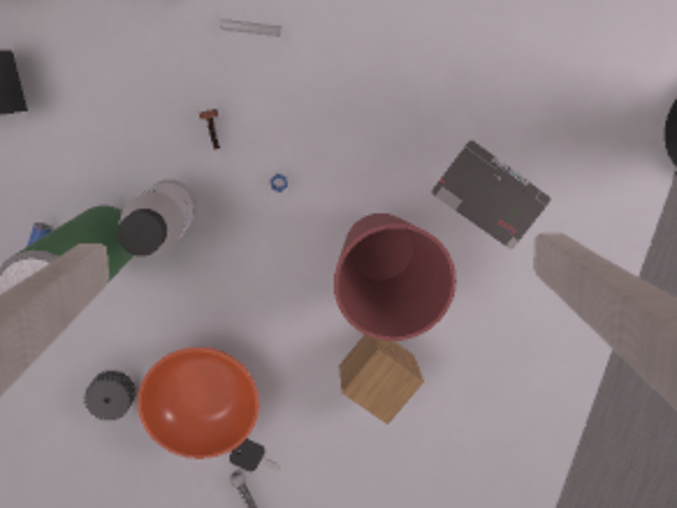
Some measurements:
Could you estimate how far the bolt near (212,128) is from the camera? (Unit: centimetres)

~46.2 cm

From where the camera stands, is the cup near (392,279) or the bottle near (156,219) closer?

The bottle

Straight-line distance, the bottle near (156,219) to the cup near (392,279)? (Unit: centimetres)

~20.2 cm

Range to the cube near (379,376)? (Unit: centimetres)

~48.9 cm

Estimate the distance between the camera and the card near (490,196). (Unit: centimetres)

~49.8 cm

